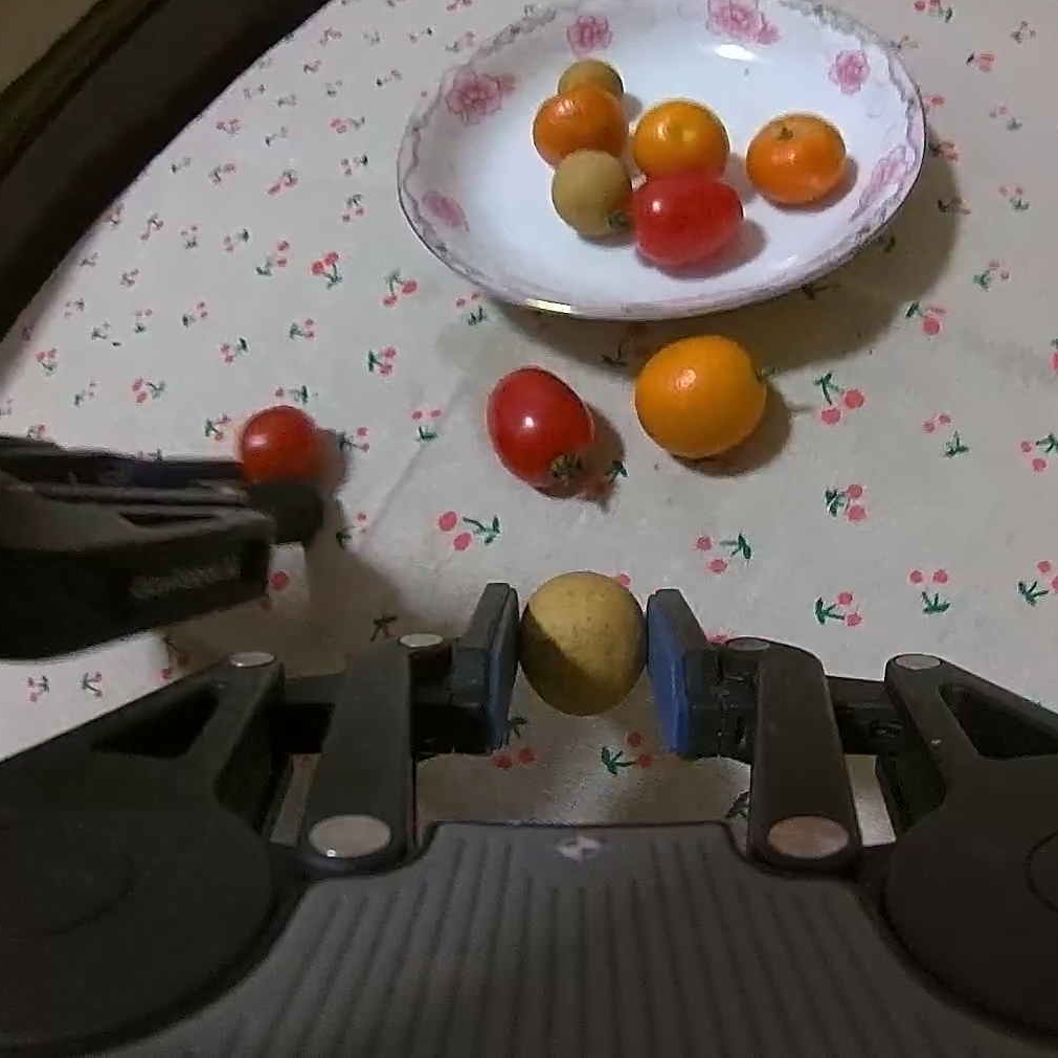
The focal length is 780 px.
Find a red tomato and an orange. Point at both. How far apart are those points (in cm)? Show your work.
Red tomato: at (538, 422), depth ≈ 21.3 cm
Orange: at (701, 399), depth ≈ 20.3 cm
Gap across the image ≈ 4.4 cm
Depth gap = 21.3 - 20.3 = 1.0 cm
Total distance = sqrt(gap across the image^2 + depth gap^2) = sqrt(4.4^2 + 1.0^2) = 4.5 cm
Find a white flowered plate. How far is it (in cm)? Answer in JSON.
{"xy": [753, 53], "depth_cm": 29.0}
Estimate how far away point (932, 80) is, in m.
0.28
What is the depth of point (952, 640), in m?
0.18
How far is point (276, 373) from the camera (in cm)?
27.4
